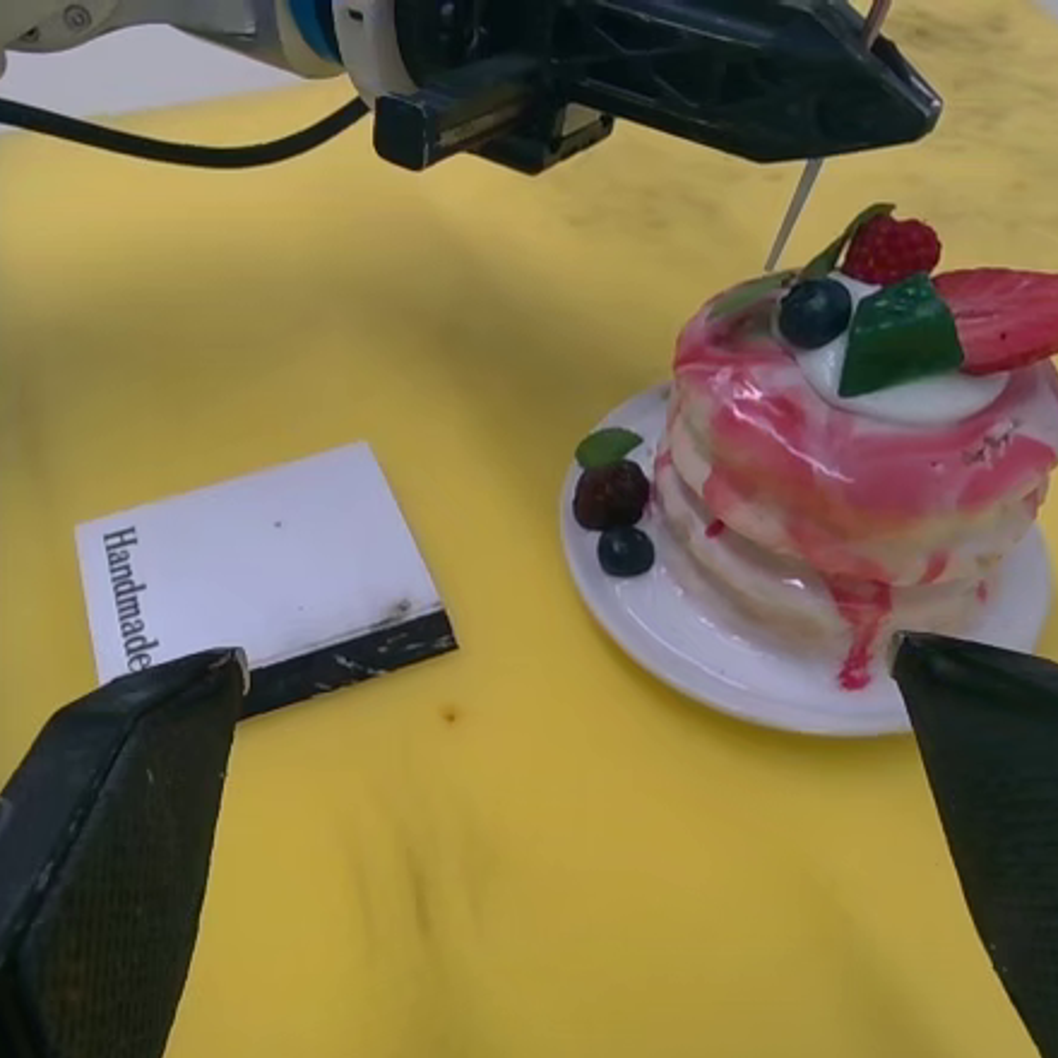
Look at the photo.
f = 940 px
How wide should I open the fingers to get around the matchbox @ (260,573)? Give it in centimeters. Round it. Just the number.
9
